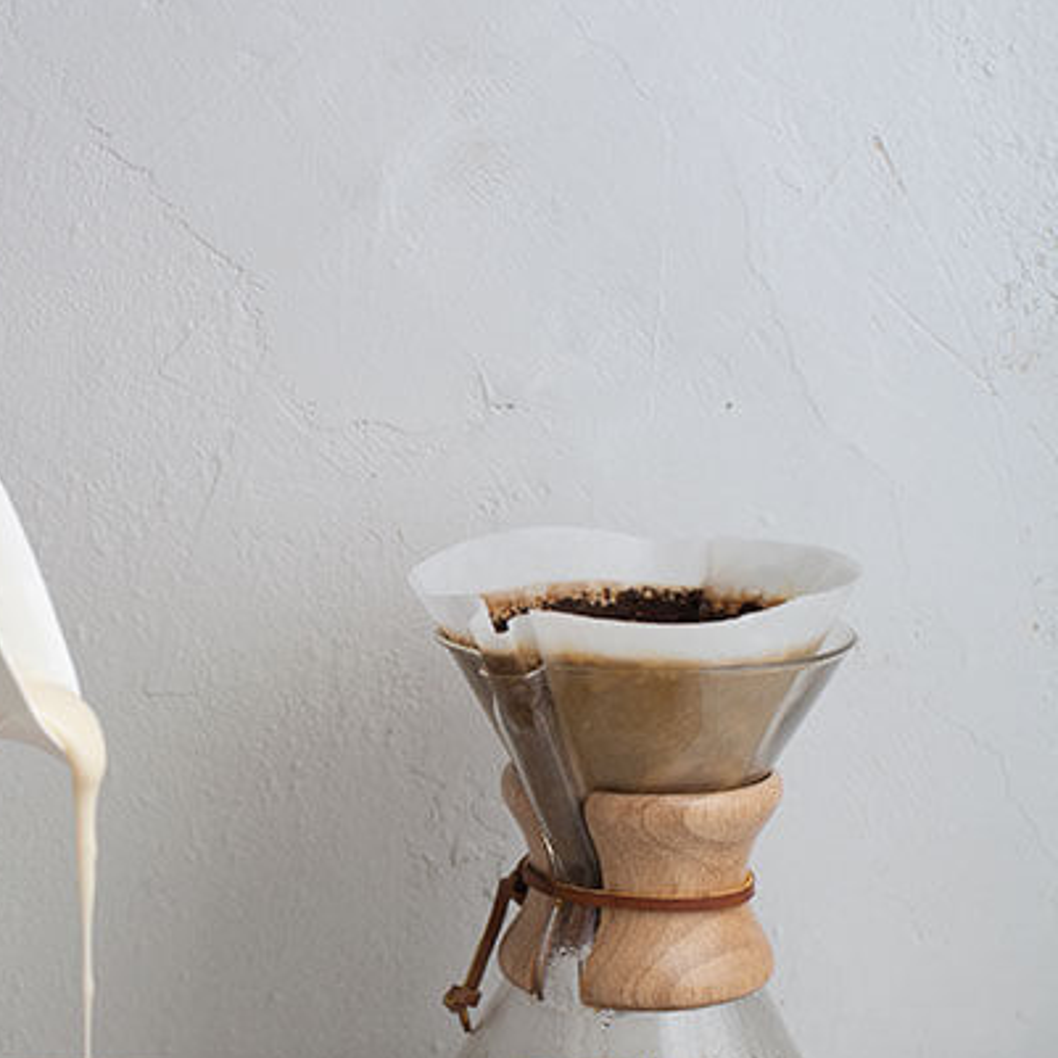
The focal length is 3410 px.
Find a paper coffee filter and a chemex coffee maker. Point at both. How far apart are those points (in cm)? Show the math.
Paper coffee filter: at (631, 563), depth ~ 126.6 cm
Chemex coffee maker: at (623, 885), depth ~ 119.4 cm
Difference in the image plane ~ 11.9 cm
Depth difference = 126.6 - 119.4 = 7.2 cm
Total distance = sqrt(difference in the image plane**2 + depth difference**2) = sqrt(11.9**2 + 7.2**2) = 13.9 cm
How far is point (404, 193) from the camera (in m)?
1.297
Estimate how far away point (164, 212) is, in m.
1.294
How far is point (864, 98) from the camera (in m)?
1.299
